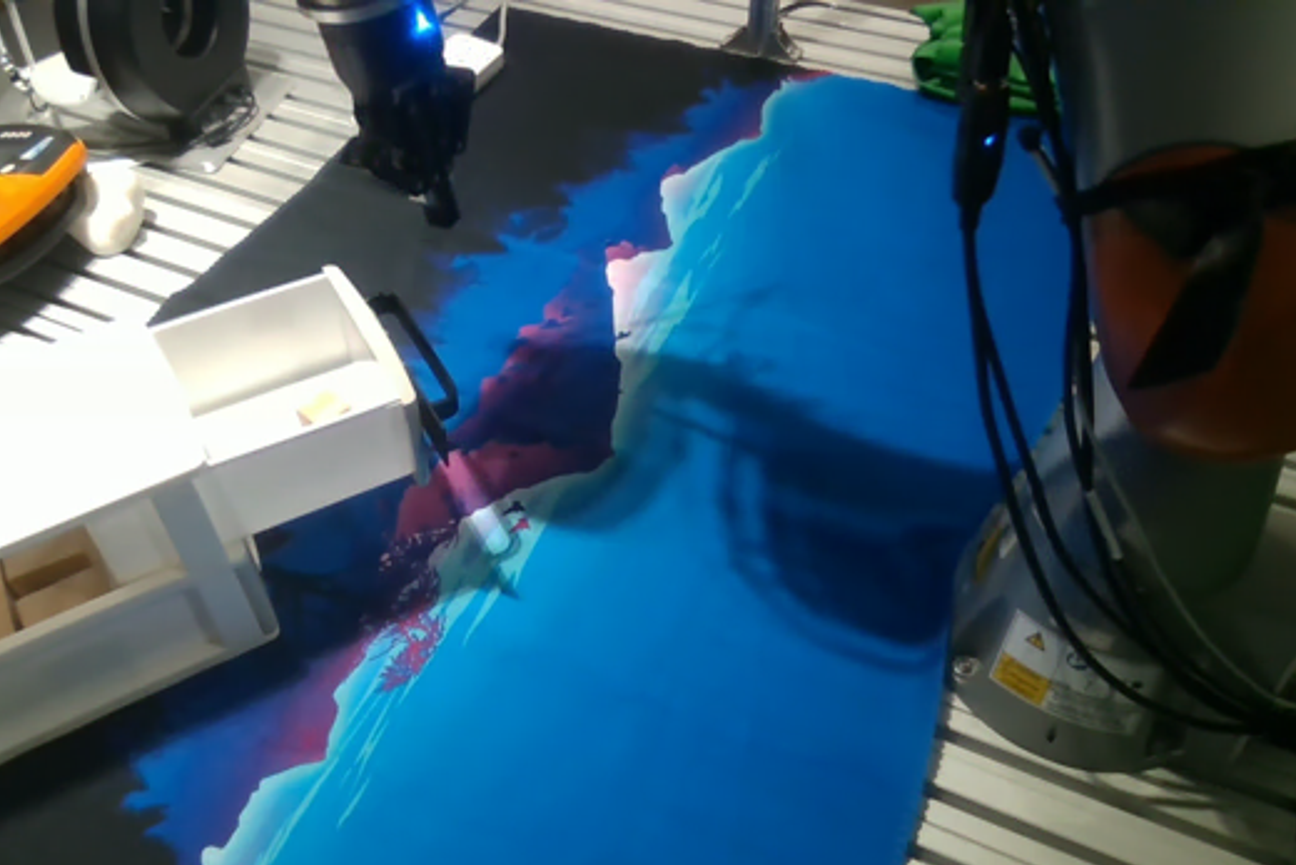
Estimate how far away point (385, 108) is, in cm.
74.3
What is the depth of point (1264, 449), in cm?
49.3
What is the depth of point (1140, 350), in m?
0.505
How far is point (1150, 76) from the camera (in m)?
0.468
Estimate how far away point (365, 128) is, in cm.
74.6
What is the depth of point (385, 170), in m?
0.756
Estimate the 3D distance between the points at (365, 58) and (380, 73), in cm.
1.3
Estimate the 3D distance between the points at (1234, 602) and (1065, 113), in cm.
31.0
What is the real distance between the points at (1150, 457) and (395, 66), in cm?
48.9
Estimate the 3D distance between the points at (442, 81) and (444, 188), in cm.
7.5
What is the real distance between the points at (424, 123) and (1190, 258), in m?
0.491
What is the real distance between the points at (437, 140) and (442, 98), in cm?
3.1
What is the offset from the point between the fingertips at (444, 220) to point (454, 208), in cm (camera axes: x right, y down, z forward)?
0.9, -0.7, -1.1
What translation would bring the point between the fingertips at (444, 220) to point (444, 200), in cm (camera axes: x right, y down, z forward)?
0.3, -1.0, -2.3
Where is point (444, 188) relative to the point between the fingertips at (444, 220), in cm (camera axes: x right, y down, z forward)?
0.3, -1.9, -2.0
